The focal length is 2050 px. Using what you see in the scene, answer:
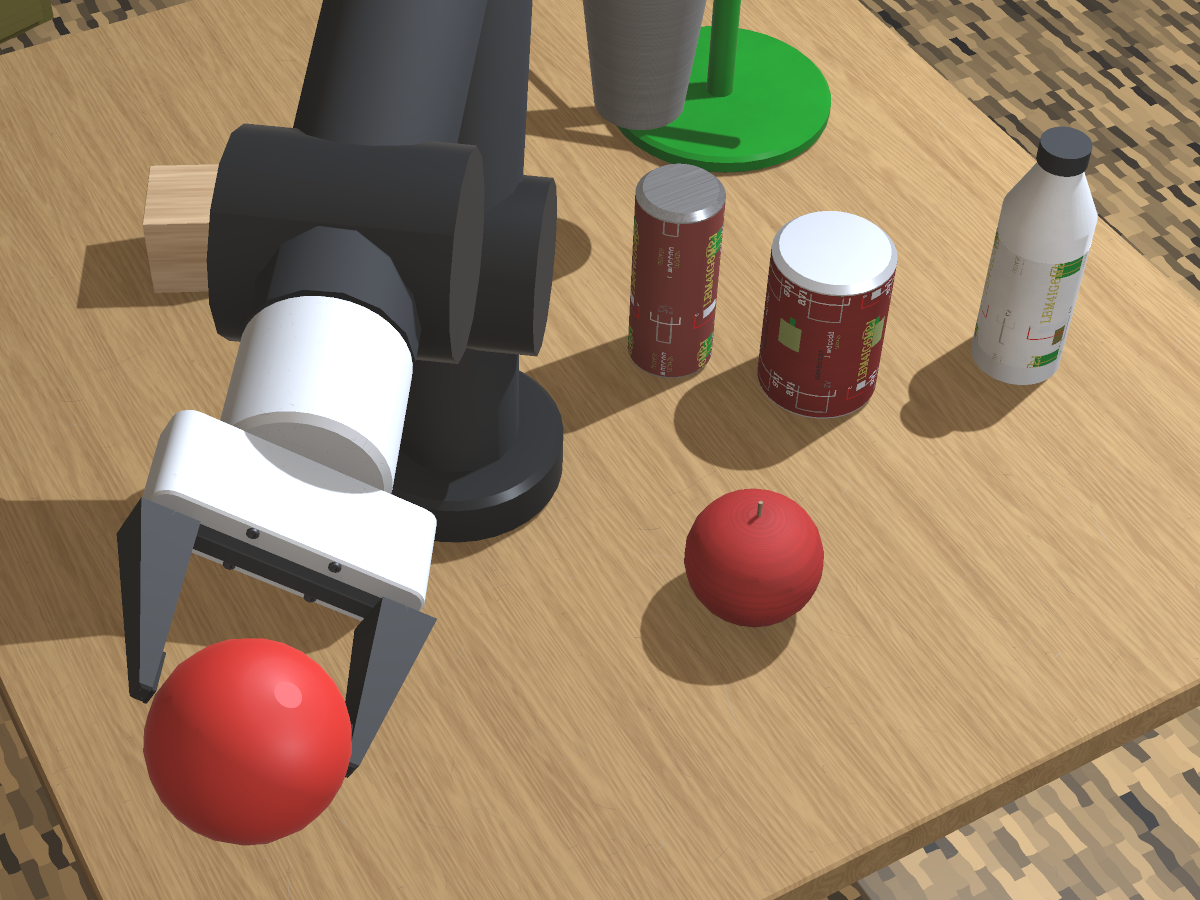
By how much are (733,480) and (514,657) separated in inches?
7.28

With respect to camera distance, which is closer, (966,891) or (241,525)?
(241,525)

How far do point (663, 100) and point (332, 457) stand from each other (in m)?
0.539

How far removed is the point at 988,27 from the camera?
8.478 feet

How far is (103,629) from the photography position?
113.1 cm

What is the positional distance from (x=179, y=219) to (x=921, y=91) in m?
0.551

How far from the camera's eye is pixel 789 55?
149.1 centimetres

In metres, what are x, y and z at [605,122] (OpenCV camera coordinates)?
(0.004, -0.232, 1.454)

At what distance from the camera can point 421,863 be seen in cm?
103.5

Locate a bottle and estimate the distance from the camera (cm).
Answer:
(1037, 263), 121.0 cm

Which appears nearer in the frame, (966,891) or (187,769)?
(187,769)

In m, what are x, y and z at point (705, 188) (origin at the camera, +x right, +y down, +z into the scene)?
(0.062, -0.153, 1.197)

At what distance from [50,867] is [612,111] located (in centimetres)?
85.4

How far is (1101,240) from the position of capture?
1380mm

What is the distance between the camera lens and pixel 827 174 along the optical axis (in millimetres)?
1421

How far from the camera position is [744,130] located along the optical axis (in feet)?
4.689

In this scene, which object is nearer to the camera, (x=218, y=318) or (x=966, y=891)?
(x=218, y=318)

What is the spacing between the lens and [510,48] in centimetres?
102.9
